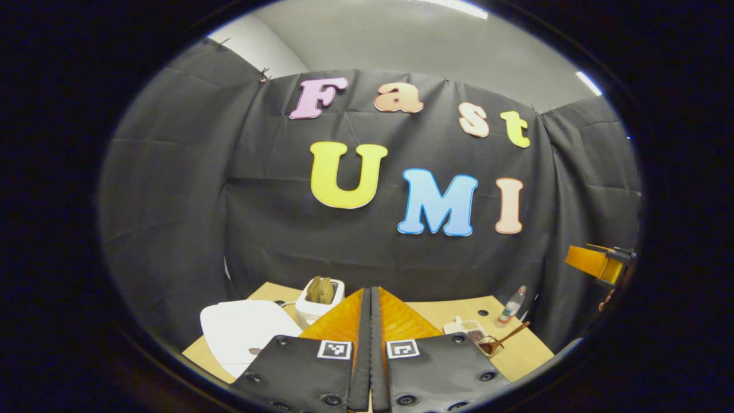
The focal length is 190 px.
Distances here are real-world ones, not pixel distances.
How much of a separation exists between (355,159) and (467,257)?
75.3cm

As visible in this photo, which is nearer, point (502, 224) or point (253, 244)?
point (502, 224)

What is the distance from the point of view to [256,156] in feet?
2.61

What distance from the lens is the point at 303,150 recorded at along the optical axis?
79.7cm

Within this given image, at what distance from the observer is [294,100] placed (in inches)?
31.27

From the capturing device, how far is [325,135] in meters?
0.80

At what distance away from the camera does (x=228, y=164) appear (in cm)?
76.8

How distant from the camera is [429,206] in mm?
779

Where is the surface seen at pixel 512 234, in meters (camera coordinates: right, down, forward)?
(0.755, 0.148, 0.736)

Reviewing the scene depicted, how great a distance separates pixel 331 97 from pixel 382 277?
1091 millimetres

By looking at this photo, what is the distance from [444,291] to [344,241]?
0.59m

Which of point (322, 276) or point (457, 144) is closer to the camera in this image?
point (457, 144)

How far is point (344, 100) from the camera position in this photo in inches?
31.23

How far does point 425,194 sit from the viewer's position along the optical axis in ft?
2.55

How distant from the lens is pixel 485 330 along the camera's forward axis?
1.540 feet

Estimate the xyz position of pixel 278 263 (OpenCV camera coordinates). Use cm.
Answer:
(-47.3, 31.6, 83.1)

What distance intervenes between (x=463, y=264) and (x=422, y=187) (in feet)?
1.56

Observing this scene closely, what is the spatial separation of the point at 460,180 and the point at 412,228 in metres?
0.33

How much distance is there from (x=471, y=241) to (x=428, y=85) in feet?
3.11

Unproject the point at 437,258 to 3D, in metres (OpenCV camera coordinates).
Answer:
(0.324, 0.263, 0.795)
